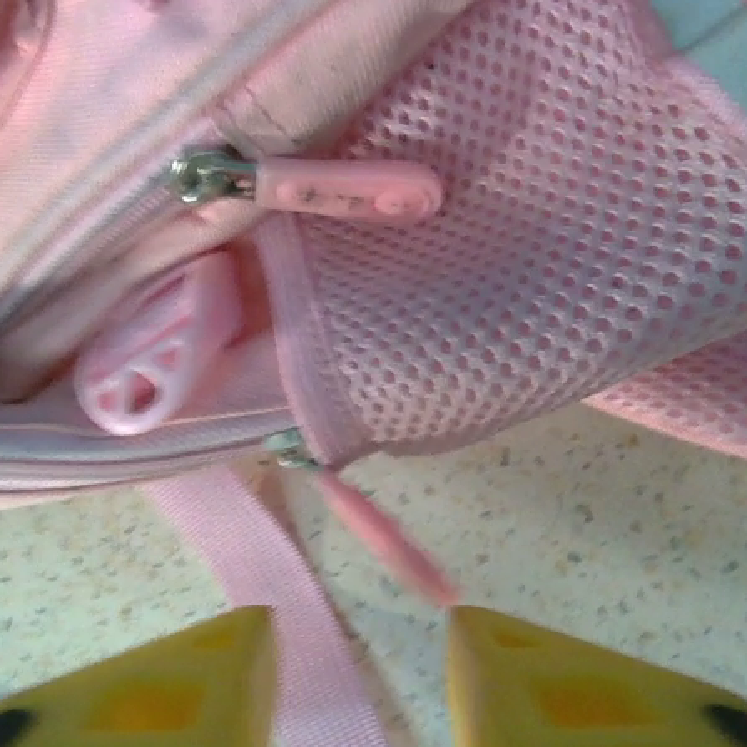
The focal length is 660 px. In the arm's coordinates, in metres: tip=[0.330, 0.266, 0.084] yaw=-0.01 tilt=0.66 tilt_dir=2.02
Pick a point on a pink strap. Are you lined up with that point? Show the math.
Pink strap: pixel (254, 567)
Going straight down, the gripper lands at: (458, 573)
Offset right in the picture ~ -0.055 m
Offset up in the picture ~ 0.000 m
Picture right, in the arm's axes = (cos(yaw), sin(yaw)) = (cos(-0.01), sin(-0.01)) = (1.000, -0.010)
Picture up, in the arm's axes = (-sin(yaw), cos(yaw)) = (0.010, 1.000)
Move = offset right * picture right + offset up * picture up = -0.055 * (1.000, -0.010) + 0.000 * (0.010, 1.000) = (-0.055, 0.001) m
New position = tip + move = (0.330, 0.266) + (-0.055, 0.001) = (0.275, 0.267) m
Distance to move = sqrt((-0.055)**2 + 0.001**2) = 0.055 m
Lined up (within 0.02 m)? 0.055 >= 0.02, so no
